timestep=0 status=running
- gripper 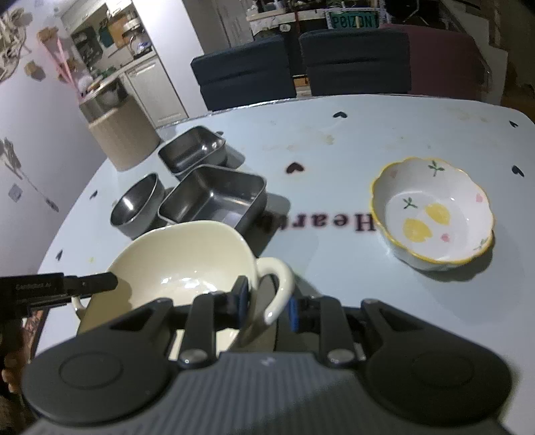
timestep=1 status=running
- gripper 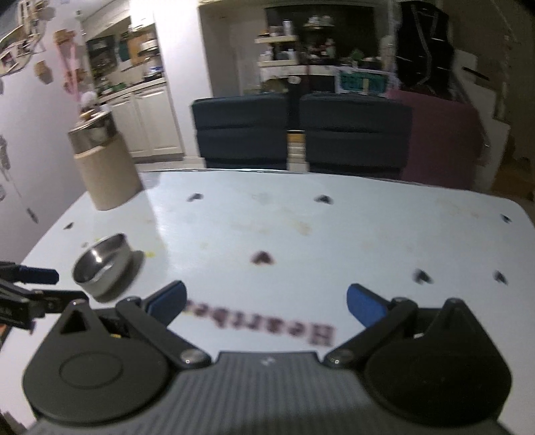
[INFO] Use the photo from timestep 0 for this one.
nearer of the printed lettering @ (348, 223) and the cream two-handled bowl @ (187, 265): The cream two-handled bowl
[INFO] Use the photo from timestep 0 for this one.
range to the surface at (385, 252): 0.25 meters
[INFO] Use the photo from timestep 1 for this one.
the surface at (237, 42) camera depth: 1.78 meters
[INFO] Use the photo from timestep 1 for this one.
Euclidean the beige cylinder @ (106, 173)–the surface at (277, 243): 0.39 meters
